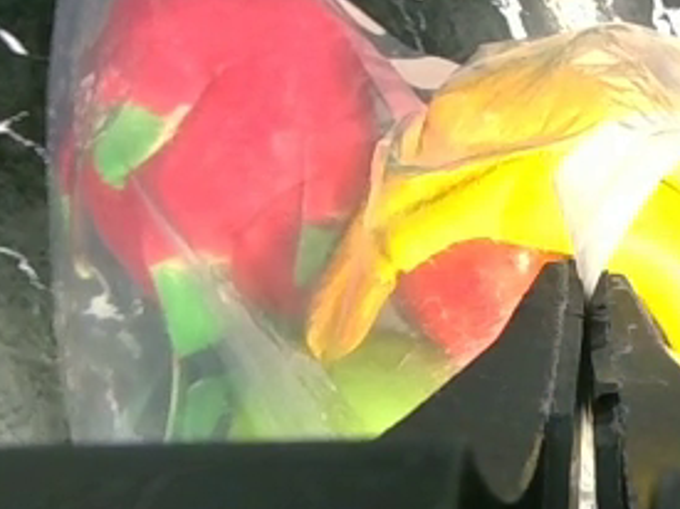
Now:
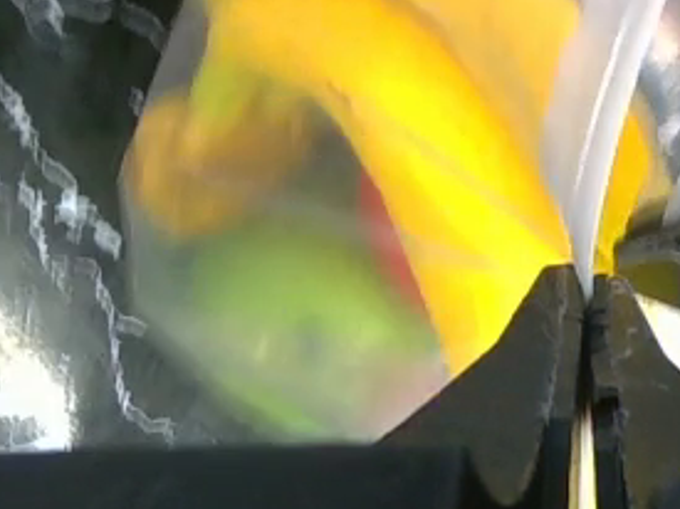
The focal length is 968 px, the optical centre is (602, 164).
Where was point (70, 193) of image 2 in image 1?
[100, 300]
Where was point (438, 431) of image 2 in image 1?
on the gripper
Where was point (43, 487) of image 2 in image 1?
on the gripper
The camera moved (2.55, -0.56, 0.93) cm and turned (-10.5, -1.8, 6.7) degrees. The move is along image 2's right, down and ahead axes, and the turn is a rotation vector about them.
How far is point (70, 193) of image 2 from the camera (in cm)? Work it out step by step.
In image 1: (100, 300)
Lens distortion: small
Without the rotation = (100, 300) rotated by (10.5, 1.8, -6.7) degrees = (153, 176)
Disparity in x = 153 - 70 = 83 px
Pixels from centre = 153 - 602 = -449 px
Depth = (focal length * move right - pixels from centre * move ahead) / disparity = (968 * 2.55 - (-449) * 0.93) / 83 = (2468.4 - (-417.57)) / 83 = 2885.97 / 83 = 34.8 cm
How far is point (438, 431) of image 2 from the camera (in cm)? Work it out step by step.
In image 1: it moves with the camera, so can't triangulate
Estimated depth ≈ 8.5 cm
